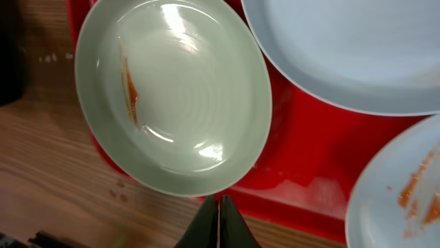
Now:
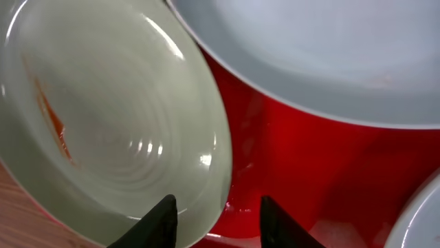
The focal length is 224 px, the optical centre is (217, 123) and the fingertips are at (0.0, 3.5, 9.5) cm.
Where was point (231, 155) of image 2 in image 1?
[270, 120]
